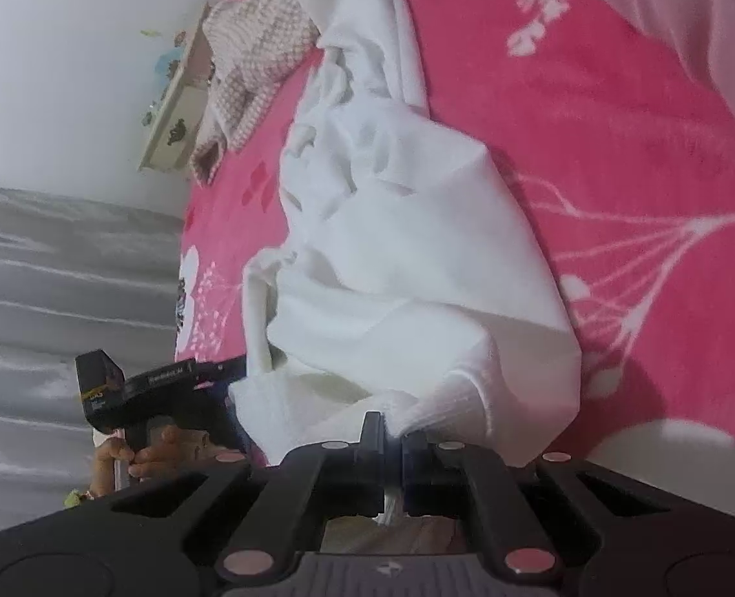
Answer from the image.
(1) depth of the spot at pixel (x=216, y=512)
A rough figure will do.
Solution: Maybe 0.07 m.
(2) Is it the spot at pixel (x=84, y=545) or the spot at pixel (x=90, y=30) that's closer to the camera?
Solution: The spot at pixel (x=84, y=545).
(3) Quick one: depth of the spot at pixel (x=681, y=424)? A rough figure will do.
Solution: That's 0.16 m.
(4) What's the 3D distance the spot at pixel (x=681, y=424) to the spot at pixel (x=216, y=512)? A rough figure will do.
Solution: Roughly 0.18 m in a straight line.
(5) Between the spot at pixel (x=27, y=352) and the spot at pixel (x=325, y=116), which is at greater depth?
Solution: The spot at pixel (x=27, y=352) is the more distant one.
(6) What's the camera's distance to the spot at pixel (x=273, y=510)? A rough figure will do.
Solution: Looks like 0.07 m.
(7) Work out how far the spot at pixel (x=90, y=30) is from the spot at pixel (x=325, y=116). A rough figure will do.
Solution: About 1.59 m, straight-line.
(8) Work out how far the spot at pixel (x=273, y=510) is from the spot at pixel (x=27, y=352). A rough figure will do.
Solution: That's roughly 1.63 m.
